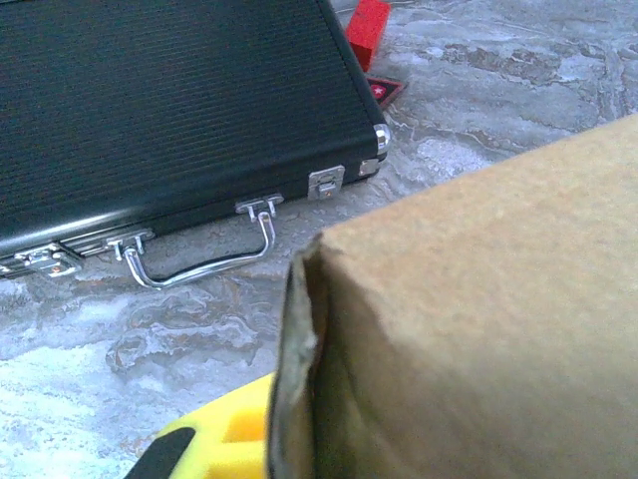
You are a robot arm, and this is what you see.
Between point (258, 241) and point (486, 122), the one that lies farther from the camera is point (486, 122).
In camera coordinates, point (444, 163) has a depth of 34.2 centimeters.
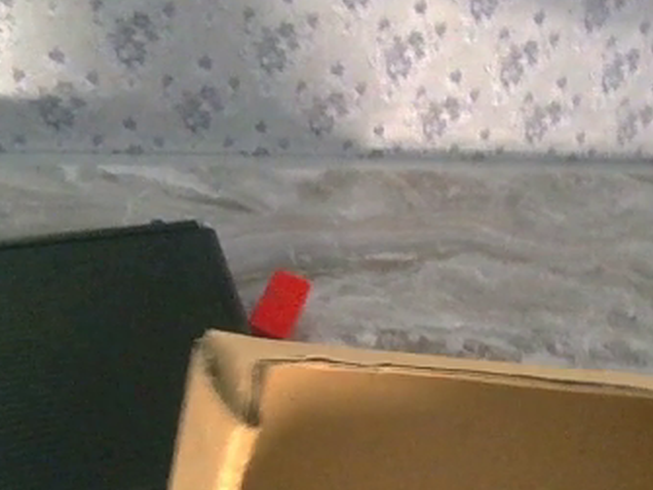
Between point (369, 40) and point (139, 469), the one that lies farther from the camera is point (369, 40).
In camera coordinates, point (507, 67) has a depth of 72.9 centimeters.
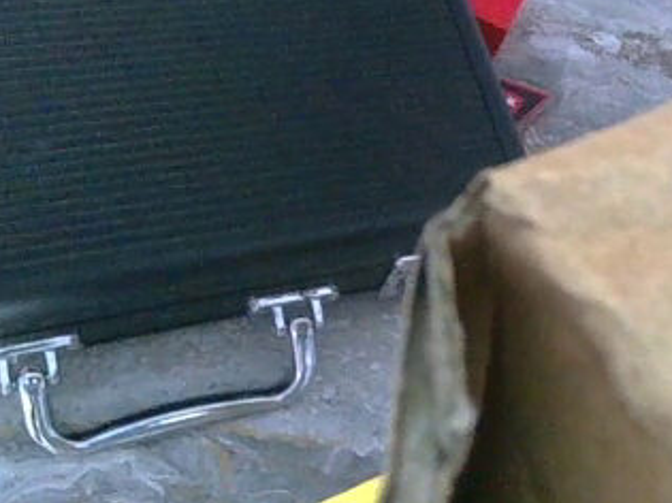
Between point (5, 231) and point (338, 429), the one that lies farther from the camera is point (338, 429).
In camera coordinates, point (99, 11) has a depth of 33.0 centimeters.
